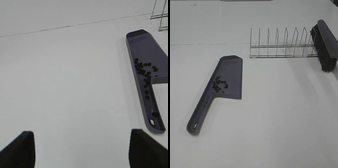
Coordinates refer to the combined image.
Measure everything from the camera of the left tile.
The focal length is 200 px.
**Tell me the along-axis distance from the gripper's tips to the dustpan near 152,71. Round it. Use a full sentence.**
For the fingertips to be even with the dustpan near 152,71, the arm must advance 39 centimetres.

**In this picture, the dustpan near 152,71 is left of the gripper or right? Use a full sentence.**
Relative to the gripper, the dustpan near 152,71 is on the right.

